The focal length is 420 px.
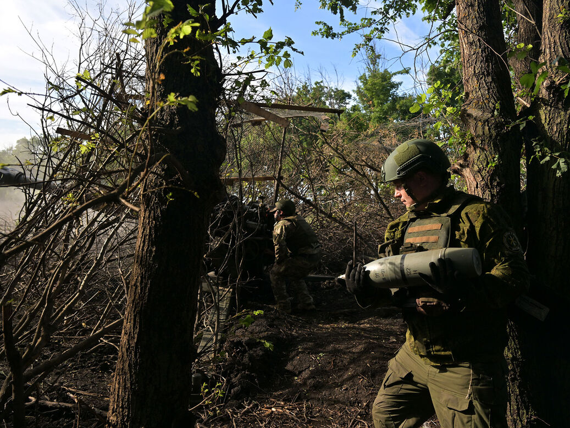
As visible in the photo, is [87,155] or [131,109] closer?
[131,109]

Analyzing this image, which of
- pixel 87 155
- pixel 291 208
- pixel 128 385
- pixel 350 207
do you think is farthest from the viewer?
pixel 350 207

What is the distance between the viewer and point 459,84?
385cm

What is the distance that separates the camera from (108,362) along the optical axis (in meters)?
4.43

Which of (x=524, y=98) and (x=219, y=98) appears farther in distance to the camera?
(x=524, y=98)

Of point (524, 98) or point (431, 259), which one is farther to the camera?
point (524, 98)

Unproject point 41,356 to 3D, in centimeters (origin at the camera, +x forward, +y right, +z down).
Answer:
(442, -256, 149)

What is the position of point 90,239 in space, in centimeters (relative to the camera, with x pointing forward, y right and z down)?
(298, -138, 18)

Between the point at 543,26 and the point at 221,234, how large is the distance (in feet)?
16.4

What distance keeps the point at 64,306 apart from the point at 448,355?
101 inches

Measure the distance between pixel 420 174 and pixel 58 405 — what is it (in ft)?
10.3

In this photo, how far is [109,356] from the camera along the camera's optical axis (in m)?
4.57

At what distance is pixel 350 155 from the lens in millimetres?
9125

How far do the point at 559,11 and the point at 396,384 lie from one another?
106 inches

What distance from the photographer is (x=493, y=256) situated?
2.17 metres

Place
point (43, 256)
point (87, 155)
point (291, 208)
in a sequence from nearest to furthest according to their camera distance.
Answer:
point (43, 256) < point (87, 155) < point (291, 208)

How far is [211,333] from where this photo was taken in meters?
5.27

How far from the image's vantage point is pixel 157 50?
2.05 meters

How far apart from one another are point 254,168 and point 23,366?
620cm

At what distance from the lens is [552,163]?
2.79 m

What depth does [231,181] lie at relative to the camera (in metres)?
4.75

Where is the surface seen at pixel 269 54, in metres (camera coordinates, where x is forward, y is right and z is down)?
(2.18, -0.08, -0.83)

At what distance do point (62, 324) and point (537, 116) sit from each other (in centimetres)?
415
